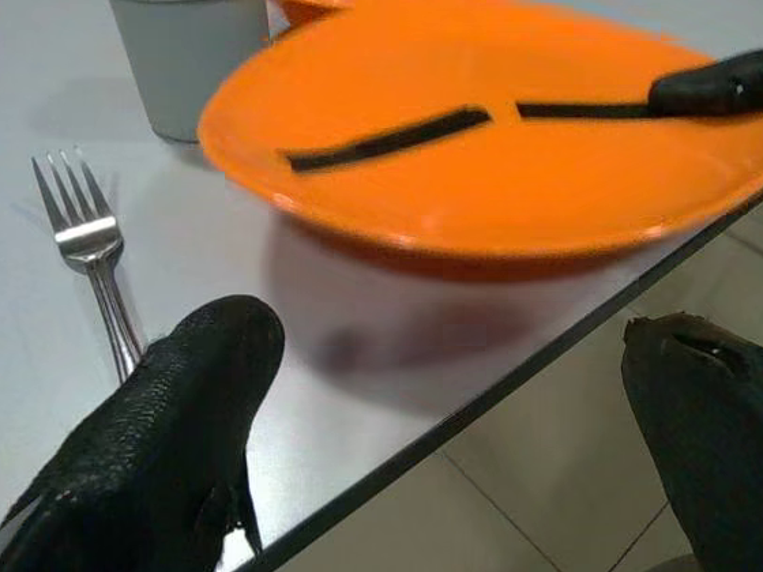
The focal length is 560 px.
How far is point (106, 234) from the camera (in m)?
0.252
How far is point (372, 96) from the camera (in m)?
0.253
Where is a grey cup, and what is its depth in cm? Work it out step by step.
Position in the image: (188, 11)
Edge pixels: (130, 63), (265, 14)
Size in the image = sqrt((265 - 130)**2 + (63 - 14)**2) = 144 px
True size ~ 7.6 cm
Depth = focal length * true size / size in the image = 560 * 7.6 / 144 = 29.6 cm
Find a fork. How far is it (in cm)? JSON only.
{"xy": [89, 239], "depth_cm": 24.9}
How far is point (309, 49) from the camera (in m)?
0.260
